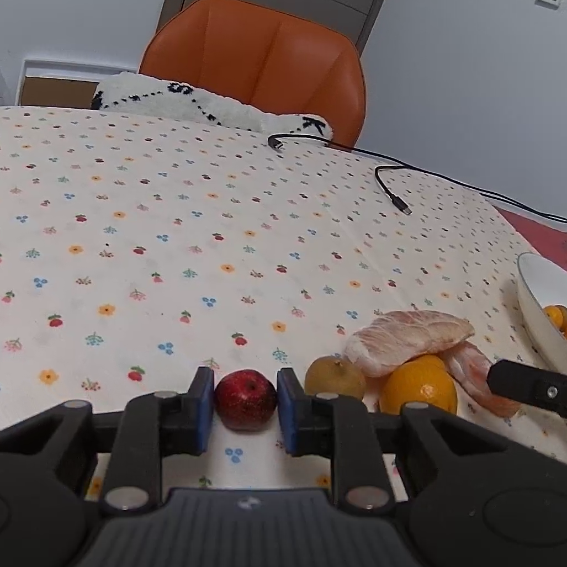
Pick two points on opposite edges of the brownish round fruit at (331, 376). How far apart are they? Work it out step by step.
Actual size ≈ 2.7 cm
Edges: (305, 373), (366, 380)
Size in pixels = √((366 - 305)² + (380 - 373)²) = 61 px
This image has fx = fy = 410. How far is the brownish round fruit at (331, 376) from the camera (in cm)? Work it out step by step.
Distance from the camera = focal length · actual size / size in pixels = 410 · 2.7 / 61 = 18.1 cm
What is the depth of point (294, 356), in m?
0.204
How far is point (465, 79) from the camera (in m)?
1.100
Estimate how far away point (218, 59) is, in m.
0.786
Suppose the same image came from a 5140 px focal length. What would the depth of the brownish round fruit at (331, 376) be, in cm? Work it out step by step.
Distance from the camera = focal length · actual size / size in pixels = 5140 · 2.7 / 61 = 227.5 cm
